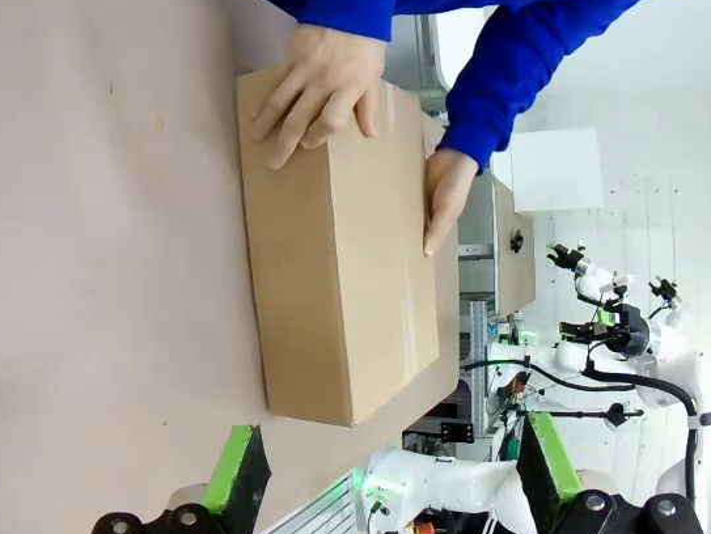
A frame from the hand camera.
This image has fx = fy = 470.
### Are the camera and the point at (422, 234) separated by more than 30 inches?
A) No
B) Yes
A) No

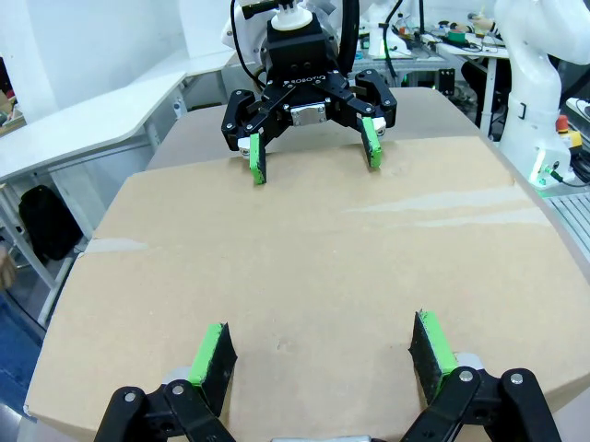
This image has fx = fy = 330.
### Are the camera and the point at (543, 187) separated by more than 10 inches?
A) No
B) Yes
B) Yes

